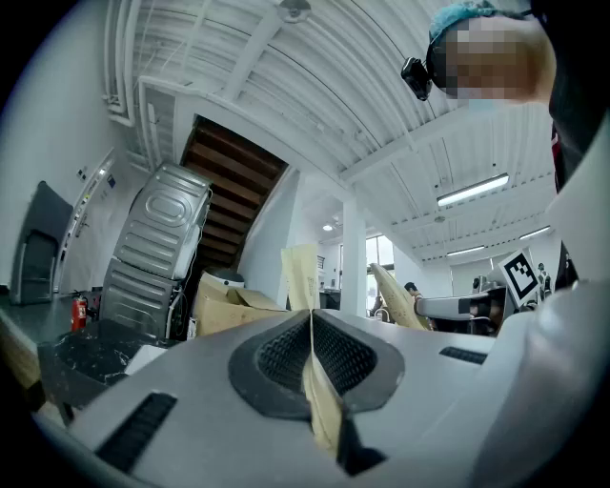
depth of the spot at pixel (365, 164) Roughly 160 cm from the viewpoint.
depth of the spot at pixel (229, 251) Roughly 233 cm from the viewpoint.
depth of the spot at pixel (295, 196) Roughly 153 cm from the viewpoint.
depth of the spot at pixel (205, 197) Roughly 100 cm from the viewpoint.
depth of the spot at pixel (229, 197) Roughly 188 cm from the viewpoint.
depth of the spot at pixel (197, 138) Roughly 124 cm from the viewpoint.
